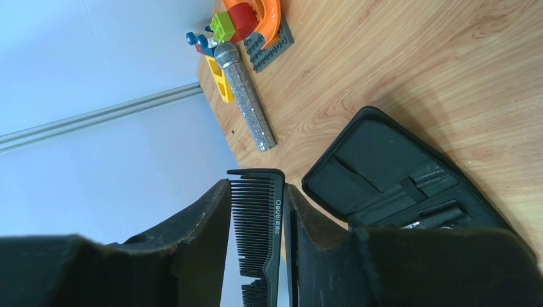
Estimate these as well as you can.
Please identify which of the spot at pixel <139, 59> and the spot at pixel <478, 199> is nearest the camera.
The spot at pixel <478, 199>
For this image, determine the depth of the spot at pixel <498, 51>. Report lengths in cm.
Approximately 21.0 centimetres
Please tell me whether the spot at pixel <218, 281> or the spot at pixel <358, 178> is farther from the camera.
The spot at pixel <358, 178>
